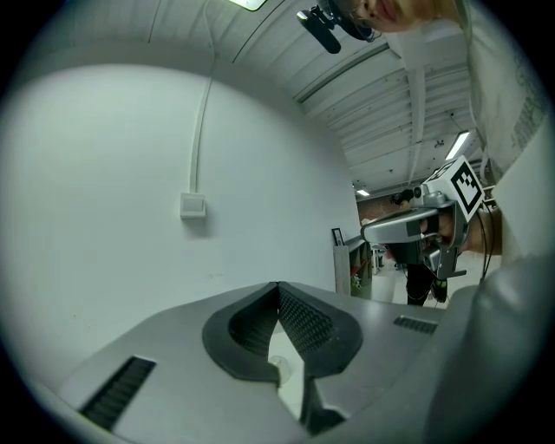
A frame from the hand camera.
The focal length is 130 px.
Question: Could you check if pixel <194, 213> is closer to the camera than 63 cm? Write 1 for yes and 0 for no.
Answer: 1

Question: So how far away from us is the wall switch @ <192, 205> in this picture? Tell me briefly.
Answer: It's 39.6 cm away.

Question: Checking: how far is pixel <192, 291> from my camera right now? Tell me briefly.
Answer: Roughly 38.4 cm from the viewpoint.

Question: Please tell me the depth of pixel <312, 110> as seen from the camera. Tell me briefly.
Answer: Estimated at 108.5 cm.

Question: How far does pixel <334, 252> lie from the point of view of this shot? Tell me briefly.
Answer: Depth: 105.8 cm.

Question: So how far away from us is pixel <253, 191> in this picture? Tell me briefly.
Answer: Roughly 62.0 cm from the viewpoint.

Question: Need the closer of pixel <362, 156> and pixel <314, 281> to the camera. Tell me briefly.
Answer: Pixel <314, 281> is closer.

